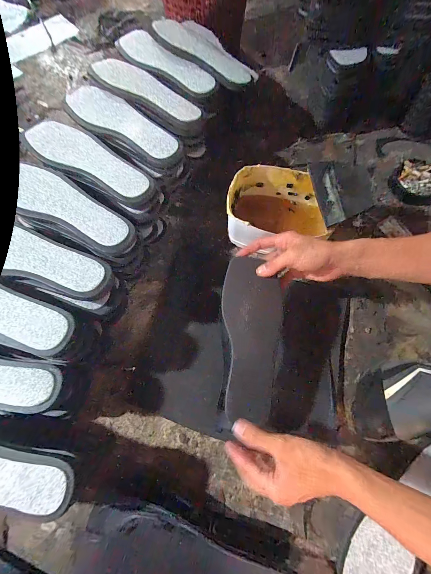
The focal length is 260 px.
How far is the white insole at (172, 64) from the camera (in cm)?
52.0
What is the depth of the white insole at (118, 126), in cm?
47.5
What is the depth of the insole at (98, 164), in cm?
44.3
